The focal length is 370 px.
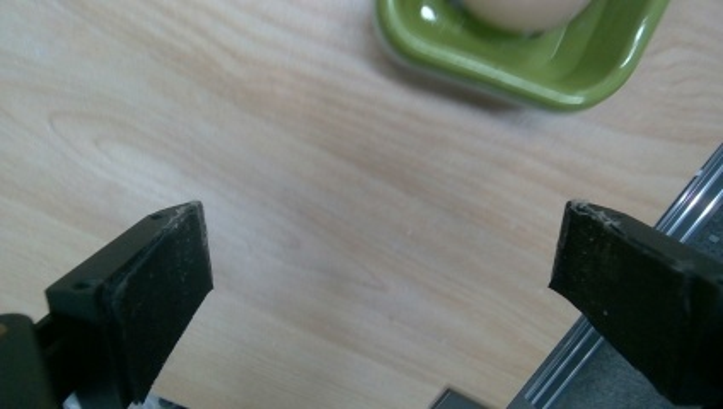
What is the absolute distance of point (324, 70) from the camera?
15.6 cm

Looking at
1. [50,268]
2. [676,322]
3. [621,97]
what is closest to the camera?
[676,322]

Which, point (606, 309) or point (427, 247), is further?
point (427, 247)

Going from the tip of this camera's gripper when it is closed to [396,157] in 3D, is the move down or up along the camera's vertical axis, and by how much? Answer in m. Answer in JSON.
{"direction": "up", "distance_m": 0.027}

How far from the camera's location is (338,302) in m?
0.19

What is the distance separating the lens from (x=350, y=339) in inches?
7.65

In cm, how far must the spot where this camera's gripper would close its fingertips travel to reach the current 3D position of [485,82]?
6.0

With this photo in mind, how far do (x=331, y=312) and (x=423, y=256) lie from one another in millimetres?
56

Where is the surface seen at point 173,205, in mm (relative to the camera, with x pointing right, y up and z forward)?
(-90, -1, 177)

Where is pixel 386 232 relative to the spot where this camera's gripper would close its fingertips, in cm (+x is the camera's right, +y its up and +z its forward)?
(0.3, -0.7, 6.5)

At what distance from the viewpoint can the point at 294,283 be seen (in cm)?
18.7

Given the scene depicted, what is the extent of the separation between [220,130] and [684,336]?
165 mm

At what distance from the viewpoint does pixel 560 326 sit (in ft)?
0.61

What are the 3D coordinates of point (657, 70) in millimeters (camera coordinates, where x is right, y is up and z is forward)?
(125, 56, 155)

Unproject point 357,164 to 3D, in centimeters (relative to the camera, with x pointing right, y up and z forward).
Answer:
(-0.2, 1.8, 16.8)

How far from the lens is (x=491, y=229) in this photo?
0.568 feet

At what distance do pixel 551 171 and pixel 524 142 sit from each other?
1.9 centimetres

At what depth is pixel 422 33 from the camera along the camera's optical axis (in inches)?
4.79

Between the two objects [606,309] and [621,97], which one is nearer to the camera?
[606,309]

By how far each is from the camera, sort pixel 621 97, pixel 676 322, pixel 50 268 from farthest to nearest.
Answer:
pixel 50 268
pixel 621 97
pixel 676 322

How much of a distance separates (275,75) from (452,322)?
5.72 inches

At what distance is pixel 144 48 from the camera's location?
0.16 metres

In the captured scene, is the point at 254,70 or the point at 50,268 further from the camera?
the point at 50,268

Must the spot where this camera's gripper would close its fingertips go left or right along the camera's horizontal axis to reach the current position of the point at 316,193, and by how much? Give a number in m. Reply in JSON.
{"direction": "left", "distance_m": 0.030}

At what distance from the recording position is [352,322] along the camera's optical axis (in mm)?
191

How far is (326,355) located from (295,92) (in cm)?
13.5
